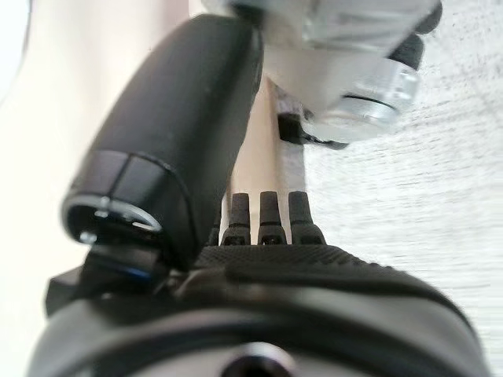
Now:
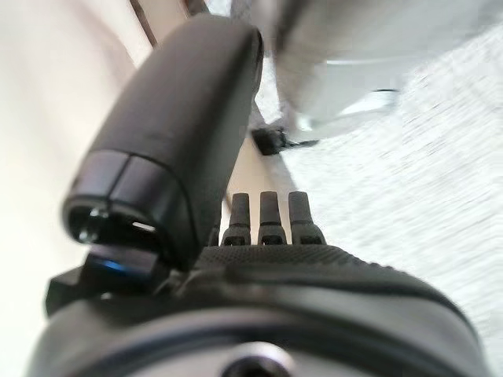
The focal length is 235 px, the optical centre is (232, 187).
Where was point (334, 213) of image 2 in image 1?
[329, 221]
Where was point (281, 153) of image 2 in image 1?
[304, 146]
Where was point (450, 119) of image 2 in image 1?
[487, 176]
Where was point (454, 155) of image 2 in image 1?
[474, 213]
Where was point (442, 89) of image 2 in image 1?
[493, 142]
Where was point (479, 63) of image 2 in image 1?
out of view
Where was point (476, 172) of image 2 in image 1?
[488, 238]
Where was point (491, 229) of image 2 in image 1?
[476, 299]
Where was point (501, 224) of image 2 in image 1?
[488, 297]
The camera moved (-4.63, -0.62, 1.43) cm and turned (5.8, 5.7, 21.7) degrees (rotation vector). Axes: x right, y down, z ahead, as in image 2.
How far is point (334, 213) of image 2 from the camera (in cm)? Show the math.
In image 1: (329, 221)
Lens distortion: small
With the camera's turn undone = (329, 221) rotated by (-5.8, -5.7, -21.7) degrees = (314, 210)
Parallax in x = 314 − 334 = -20 px
Pixels from centre = 314 − 232 = 82 px
Depth = (focal length × move right − pixels from centre × move ahead) ÷ parallax = (235 × (-4.63) − 82 × 1.43) ÷ (-20) = (-1088.05 − 117.26) ÷ (-20) = -1205.31 ÷ (-20) = 60.3 cm
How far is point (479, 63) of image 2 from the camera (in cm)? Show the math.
In image 1: out of view, so can't triangulate
Depth ≈ 50.8 cm
